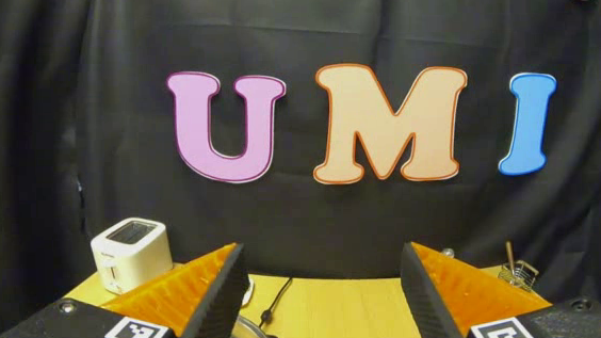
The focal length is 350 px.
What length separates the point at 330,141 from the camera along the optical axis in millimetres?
801

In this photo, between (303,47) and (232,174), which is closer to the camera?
(303,47)

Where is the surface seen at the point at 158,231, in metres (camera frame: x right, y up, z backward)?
(-0.369, -0.202, -0.834)

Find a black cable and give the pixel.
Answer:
(273, 300)

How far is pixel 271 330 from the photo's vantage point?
0.693m

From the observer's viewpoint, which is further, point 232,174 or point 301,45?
point 232,174

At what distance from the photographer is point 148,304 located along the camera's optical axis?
0.101 meters

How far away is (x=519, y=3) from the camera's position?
652 mm

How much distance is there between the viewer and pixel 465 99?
751 mm

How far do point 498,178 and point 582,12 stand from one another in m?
0.598

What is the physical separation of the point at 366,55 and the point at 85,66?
2.703 feet

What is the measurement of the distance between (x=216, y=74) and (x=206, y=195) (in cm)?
36.9

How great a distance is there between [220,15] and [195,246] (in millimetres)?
733

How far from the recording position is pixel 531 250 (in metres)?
0.844

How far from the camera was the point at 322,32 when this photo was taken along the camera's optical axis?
28.79 inches

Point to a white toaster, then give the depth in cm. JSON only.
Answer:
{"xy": [131, 253], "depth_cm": 70.1}

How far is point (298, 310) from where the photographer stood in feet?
2.547

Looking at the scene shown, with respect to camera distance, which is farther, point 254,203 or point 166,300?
point 254,203

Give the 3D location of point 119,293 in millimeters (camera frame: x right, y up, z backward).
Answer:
(-434, -370, -701)
